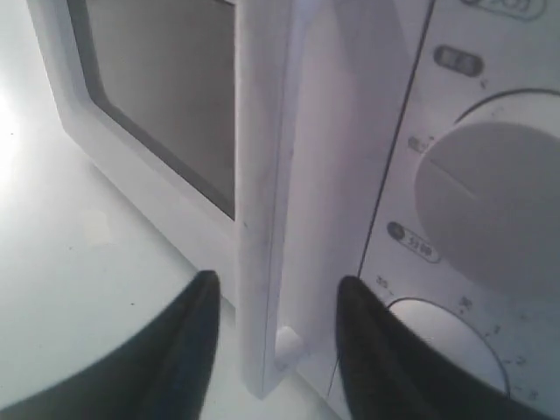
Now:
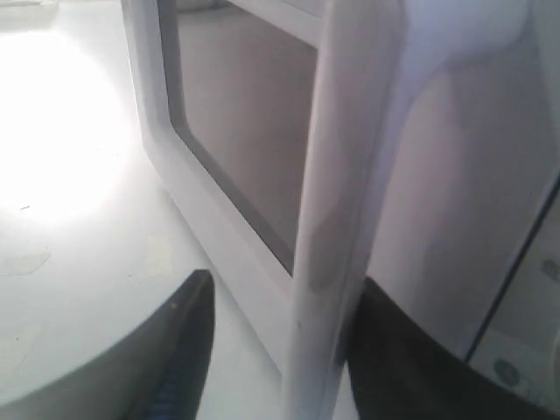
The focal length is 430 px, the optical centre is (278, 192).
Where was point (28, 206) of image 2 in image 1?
out of view
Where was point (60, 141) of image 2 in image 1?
out of view
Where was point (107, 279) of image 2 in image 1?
[47, 253]
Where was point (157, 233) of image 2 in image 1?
[90, 205]
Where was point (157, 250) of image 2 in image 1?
[94, 221]
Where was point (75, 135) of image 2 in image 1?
out of view
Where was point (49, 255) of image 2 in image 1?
out of view
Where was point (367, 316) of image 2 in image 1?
on the gripper
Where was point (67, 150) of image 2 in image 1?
out of view
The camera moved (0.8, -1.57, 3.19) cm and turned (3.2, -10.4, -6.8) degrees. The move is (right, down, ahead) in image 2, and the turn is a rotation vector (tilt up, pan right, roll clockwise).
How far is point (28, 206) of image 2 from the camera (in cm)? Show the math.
In image 1: out of view, so can't triangulate
Depth ≈ 36.5 cm
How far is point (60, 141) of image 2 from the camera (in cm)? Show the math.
In image 1: out of view, so can't triangulate
Depth ≈ 45.0 cm
